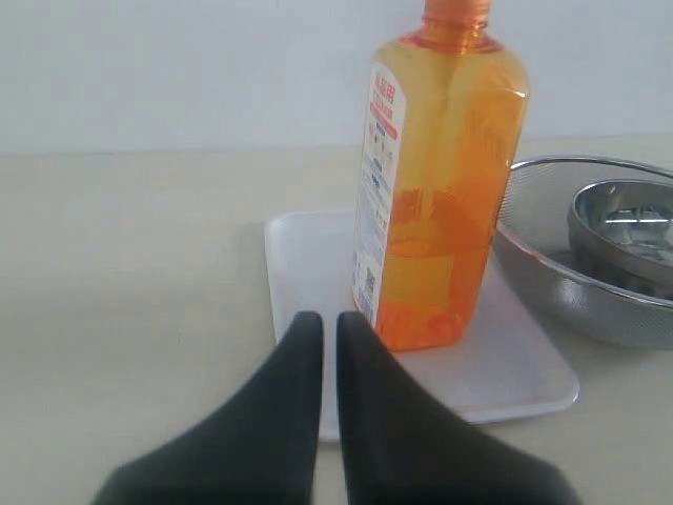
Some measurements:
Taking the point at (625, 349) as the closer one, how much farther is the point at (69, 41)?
0.179 m

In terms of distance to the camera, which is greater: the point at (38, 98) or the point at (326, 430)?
The point at (38, 98)

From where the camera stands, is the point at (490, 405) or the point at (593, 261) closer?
The point at (490, 405)

